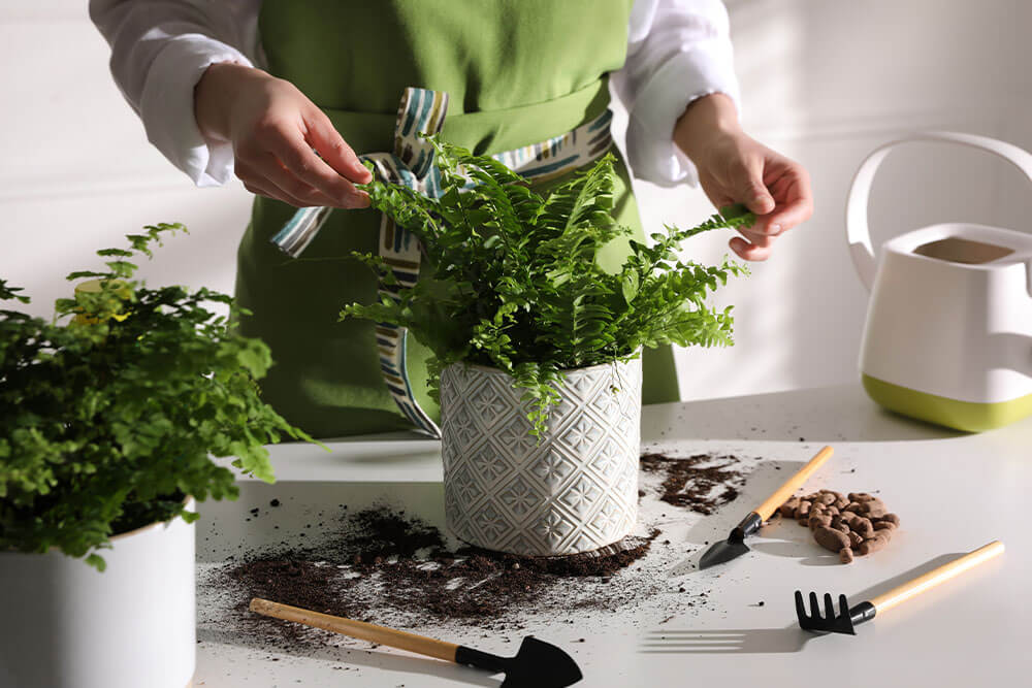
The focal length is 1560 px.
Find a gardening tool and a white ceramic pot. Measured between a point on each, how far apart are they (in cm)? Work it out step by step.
Gardening tool: at (887, 597), depth: about 102.7 cm
White ceramic pot: at (548, 469), depth: about 106.6 cm
Difference in the image plane: about 23.6 cm
Depth difference = 106.6 - 102.7 = 3.9 cm
Distance = sqrt(difference in the image plane^2 + depth difference^2) = sqrt(23.6^2 + 3.9^2) = 23.9 cm
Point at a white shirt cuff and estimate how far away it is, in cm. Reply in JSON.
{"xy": [181, 107], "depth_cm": 125.7}
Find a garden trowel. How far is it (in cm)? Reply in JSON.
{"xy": [761, 515], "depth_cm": 113.5}
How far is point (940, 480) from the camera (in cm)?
122.0
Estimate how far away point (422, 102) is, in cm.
130.3
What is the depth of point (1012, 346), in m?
1.28
